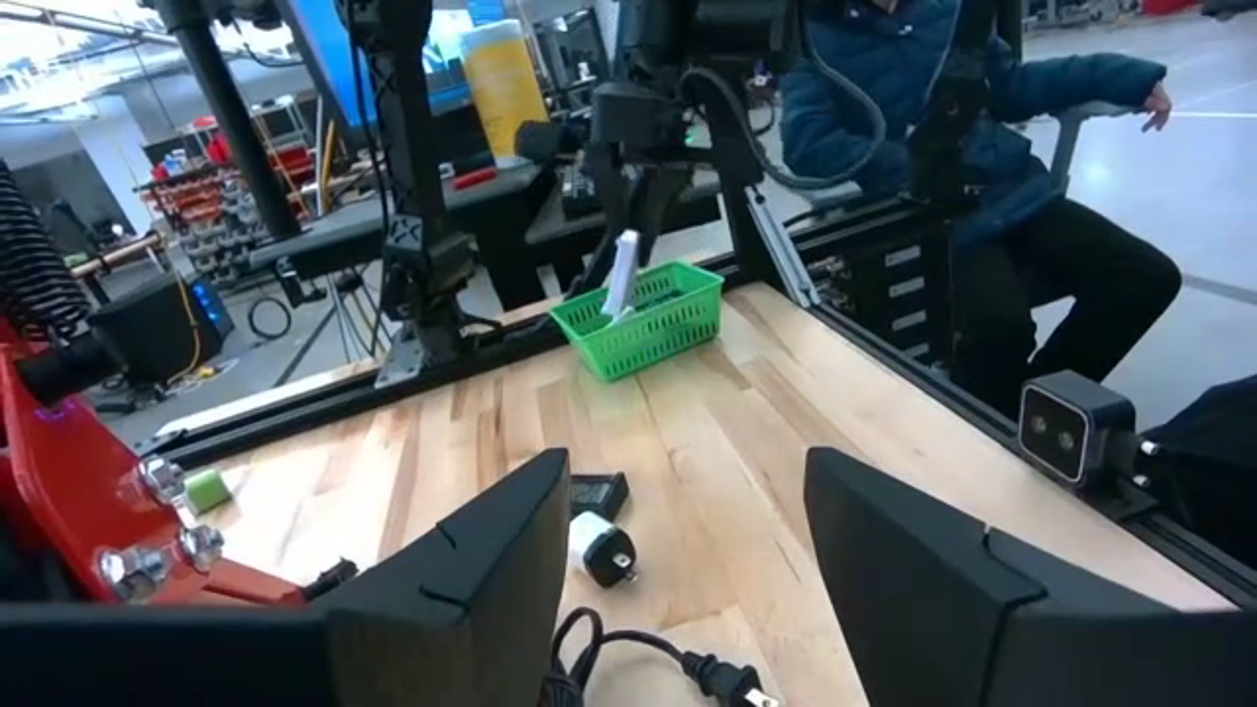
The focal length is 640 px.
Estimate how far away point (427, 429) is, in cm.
60.6
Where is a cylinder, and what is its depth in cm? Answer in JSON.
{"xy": [495, 57], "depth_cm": 97.1}
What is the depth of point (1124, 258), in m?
1.184
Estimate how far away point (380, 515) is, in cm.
49.3
